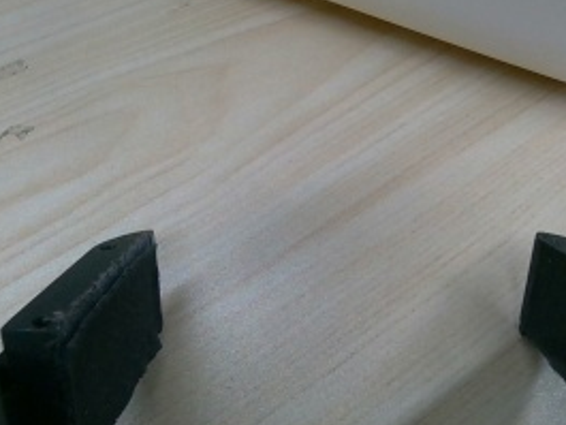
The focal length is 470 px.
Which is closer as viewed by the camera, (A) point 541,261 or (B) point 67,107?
(A) point 541,261

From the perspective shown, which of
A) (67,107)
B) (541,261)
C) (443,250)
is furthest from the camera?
(67,107)

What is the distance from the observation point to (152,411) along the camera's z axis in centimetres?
10.4

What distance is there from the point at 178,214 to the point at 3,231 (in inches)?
1.86

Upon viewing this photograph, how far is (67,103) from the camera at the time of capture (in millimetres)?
150

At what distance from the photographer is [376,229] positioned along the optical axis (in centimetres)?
12.2

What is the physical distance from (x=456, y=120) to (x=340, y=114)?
35 millimetres

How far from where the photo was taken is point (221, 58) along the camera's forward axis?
0.516ft

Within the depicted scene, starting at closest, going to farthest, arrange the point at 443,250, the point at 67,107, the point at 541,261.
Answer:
the point at 541,261 < the point at 443,250 < the point at 67,107

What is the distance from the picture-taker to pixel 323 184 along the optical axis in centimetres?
13.0

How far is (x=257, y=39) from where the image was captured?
0.530 ft

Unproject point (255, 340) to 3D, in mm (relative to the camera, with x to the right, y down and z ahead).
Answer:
(-7, 31, 110)

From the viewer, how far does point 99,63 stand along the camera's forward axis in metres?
0.159

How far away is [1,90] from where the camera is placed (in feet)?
0.507

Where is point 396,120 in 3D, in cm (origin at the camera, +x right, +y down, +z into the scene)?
(3.4, -2.8, 14.0)

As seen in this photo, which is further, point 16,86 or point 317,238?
point 16,86

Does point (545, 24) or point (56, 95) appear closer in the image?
point (545, 24)

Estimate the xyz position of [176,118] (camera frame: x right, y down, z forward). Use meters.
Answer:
(-0.033, -0.029, 0.145)

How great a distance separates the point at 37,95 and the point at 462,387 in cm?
15.1

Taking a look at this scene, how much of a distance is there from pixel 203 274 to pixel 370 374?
0.048 meters

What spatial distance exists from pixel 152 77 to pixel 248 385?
10.3 cm

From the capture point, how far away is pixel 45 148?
141 mm
